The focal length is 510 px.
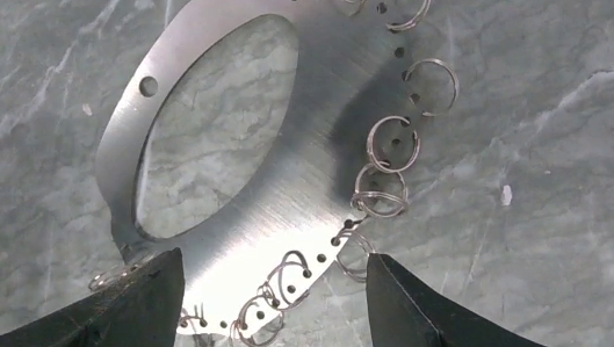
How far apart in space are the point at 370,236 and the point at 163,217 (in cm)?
9.4

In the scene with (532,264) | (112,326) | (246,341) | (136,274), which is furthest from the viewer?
(246,341)

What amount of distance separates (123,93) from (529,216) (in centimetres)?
18.1

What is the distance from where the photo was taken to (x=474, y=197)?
20.6cm

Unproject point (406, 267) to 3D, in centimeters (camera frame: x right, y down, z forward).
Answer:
(4.2, 4.0, 21.2)

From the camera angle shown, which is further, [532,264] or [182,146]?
[182,146]

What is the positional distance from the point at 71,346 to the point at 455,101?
170 mm

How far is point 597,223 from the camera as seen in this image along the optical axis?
0.199 metres

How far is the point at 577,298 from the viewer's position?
201mm

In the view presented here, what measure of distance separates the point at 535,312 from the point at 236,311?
0.418ft

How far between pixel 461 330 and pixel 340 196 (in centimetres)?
13.3

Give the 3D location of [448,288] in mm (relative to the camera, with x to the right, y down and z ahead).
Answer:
(59, 48, 210)

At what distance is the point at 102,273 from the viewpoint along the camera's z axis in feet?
0.770

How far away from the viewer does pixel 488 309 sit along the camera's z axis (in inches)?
8.16

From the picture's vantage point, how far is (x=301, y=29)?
0.702 feet

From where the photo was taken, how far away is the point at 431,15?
206 mm

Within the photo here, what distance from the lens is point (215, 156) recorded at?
0.223 m

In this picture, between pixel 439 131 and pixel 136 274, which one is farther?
pixel 439 131

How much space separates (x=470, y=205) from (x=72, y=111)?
0.183 m

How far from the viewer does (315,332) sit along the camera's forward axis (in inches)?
8.64

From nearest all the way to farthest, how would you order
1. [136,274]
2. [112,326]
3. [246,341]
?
[112,326]
[136,274]
[246,341]

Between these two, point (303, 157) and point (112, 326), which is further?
point (303, 157)

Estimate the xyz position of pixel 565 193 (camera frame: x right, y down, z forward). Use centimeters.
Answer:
(10.2, 0.8, 20.0)
